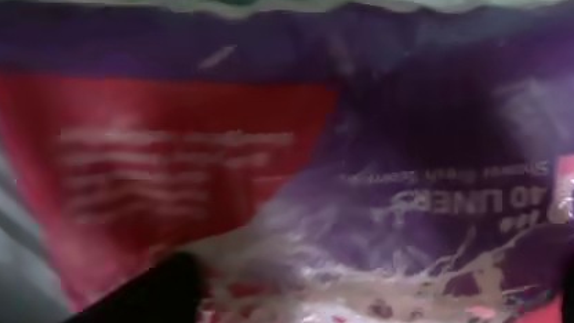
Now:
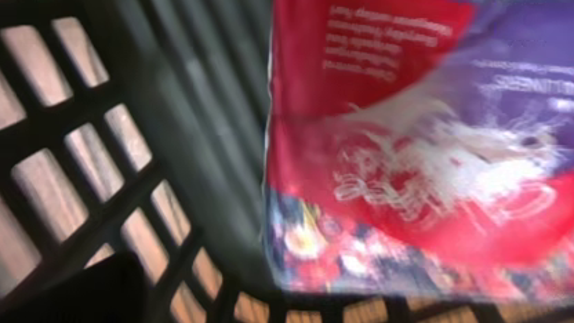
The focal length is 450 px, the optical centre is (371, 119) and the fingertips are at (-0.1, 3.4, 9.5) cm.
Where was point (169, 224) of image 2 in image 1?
out of view
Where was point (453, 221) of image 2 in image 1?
out of view
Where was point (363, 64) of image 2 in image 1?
[145, 207]
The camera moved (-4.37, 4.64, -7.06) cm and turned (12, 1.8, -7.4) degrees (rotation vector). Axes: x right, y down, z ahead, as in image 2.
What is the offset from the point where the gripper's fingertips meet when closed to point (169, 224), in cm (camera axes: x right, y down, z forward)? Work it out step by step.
Same point in image 1: out of view, so can't triangulate
Depth by eye ≈ 17.8 cm
Right of the camera = (x − centre x) × depth / focal length = (169 − 371) × 17.8 / 450 = -8.0 cm
Down from the camera = (y − centre y) × depth / focal length = (224 − 119) × 17.8 / 450 = 4.2 cm
Offset = (right, down, depth) − fingertips = (-8.0, 4.2, 17.8) − (-0.1, 3.4, 9.5) = (-7.9, 0.8, 8.3) cm
Between the fingers? no
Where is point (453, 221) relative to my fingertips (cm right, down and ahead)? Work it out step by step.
Same point in image 1: out of view, so can't triangulate
Depth by eye ≈ 15.9 cm
Right of the camera = (x − centre x) × depth / focal length = (453 − 371) × 15.9 / 450 = 2.9 cm
Down from the camera = (y − centre y) × depth / focal length = (221 − 119) × 15.9 / 450 = 3.6 cm
Offset = (right, down, depth) − fingertips = (2.9, 3.6, 15.9) − (-0.1, 3.4, 9.5) = (3.0, 0.2, 6.4) cm
Between the fingers? no
